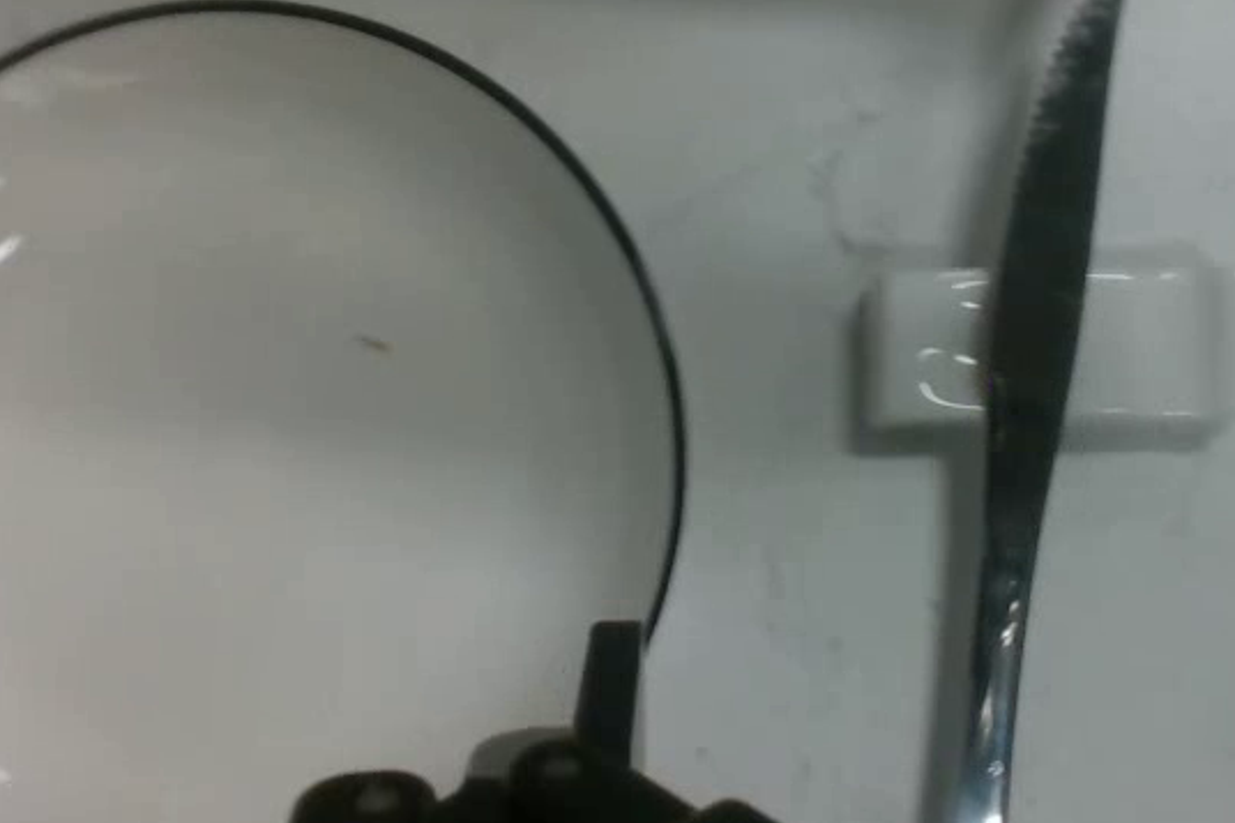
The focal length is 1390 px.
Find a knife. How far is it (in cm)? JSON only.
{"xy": [1047, 243], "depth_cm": 27.1}
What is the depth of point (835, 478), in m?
0.283
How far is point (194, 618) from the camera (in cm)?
28.1
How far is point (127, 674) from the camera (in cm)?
28.0
